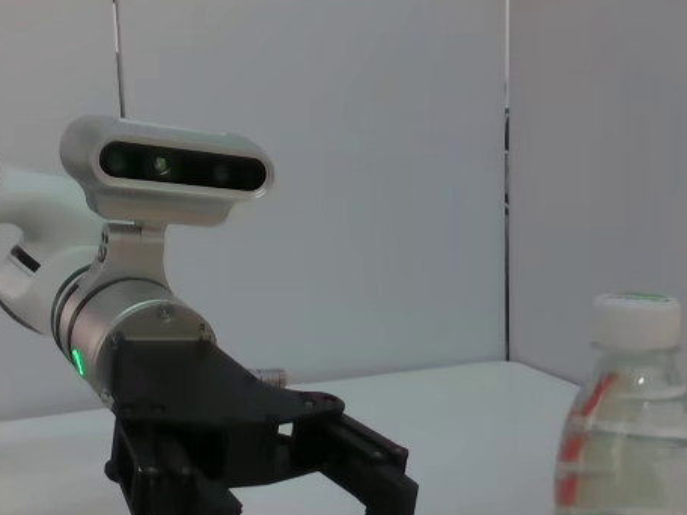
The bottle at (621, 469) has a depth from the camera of 35.1 cm.
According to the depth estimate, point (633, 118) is 79.8 cm from the camera.
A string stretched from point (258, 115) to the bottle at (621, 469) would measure 59.8 cm.
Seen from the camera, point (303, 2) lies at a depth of 87.7 cm.
